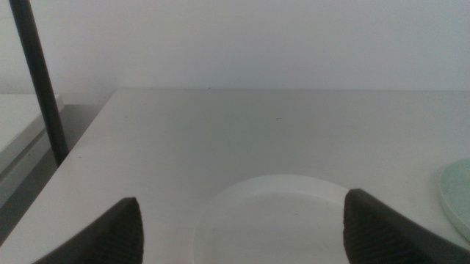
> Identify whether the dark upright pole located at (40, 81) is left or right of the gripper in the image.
left
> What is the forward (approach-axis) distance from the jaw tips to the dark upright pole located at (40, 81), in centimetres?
29.0
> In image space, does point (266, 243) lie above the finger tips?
no
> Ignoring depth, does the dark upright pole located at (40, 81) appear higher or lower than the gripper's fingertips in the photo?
higher
